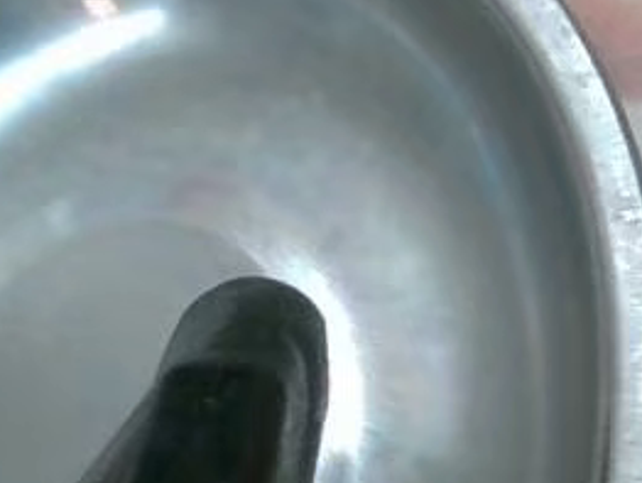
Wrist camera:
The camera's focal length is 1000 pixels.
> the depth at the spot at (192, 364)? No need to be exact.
About 8 cm
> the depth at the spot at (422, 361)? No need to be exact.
About 14 cm
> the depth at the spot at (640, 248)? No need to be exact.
About 10 cm
